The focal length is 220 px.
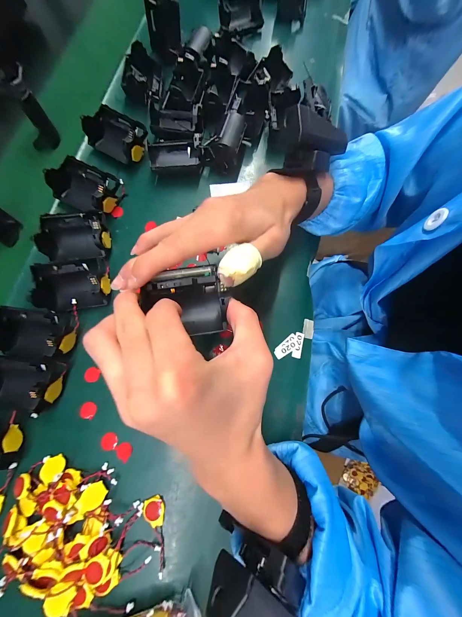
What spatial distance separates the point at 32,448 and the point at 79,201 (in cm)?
28.8

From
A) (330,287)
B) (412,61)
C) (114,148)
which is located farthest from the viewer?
(412,61)

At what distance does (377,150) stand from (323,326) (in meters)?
0.266

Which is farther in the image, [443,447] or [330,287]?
[330,287]

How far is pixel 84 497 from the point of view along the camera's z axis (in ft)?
0.678

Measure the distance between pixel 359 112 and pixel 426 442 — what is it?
2.800 feet

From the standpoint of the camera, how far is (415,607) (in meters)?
0.154

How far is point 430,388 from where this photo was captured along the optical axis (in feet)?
0.694

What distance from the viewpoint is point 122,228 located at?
11.62 inches

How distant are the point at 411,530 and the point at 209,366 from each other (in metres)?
0.232

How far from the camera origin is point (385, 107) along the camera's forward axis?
0.635 metres

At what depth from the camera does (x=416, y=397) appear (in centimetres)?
21.3

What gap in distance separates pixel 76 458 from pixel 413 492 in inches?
12.71

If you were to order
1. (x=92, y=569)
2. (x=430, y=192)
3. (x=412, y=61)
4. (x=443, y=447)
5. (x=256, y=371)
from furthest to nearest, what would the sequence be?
(x=412, y=61) → (x=430, y=192) → (x=92, y=569) → (x=443, y=447) → (x=256, y=371)

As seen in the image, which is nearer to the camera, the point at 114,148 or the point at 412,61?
the point at 114,148

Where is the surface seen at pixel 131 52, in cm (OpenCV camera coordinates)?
(-15.1, -38.6, 33.7)

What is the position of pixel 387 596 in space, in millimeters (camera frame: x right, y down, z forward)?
(119, 219, 169)

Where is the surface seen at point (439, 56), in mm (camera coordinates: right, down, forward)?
(514, -621, 549)

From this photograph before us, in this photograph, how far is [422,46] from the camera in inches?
20.84

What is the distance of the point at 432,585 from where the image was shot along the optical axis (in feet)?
0.507

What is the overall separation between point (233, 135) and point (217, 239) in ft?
0.698

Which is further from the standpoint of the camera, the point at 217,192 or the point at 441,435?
the point at 217,192

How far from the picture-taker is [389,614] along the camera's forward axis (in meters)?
0.164
